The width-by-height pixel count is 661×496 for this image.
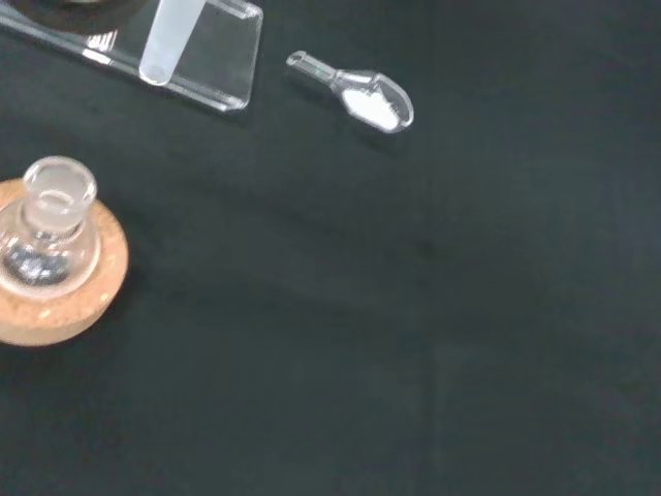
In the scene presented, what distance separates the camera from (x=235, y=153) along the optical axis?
41.8 centimetres

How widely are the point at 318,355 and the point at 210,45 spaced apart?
22.9cm

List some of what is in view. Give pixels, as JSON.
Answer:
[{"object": "small clear scoop", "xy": [356, 93]}]

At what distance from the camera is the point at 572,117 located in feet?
2.125

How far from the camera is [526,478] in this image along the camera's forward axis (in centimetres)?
42.8

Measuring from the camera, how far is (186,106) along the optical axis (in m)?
0.414

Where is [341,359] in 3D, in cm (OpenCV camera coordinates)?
(0.5, 6.9, 39.3)

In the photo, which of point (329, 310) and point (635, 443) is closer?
point (329, 310)

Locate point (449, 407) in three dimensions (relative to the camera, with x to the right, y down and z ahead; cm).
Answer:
(7.7, 10.5, 42.0)

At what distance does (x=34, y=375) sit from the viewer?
305 millimetres

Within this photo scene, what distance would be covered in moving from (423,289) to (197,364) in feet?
0.582

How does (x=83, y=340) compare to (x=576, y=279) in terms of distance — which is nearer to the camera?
(x=83, y=340)

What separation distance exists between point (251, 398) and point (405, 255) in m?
0.162

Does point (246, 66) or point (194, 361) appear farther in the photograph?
point (246, 66)

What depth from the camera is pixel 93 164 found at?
0.365m

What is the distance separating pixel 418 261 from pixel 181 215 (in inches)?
6.93

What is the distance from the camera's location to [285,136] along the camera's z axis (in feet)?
1.462

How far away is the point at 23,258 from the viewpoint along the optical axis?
0.936 ft
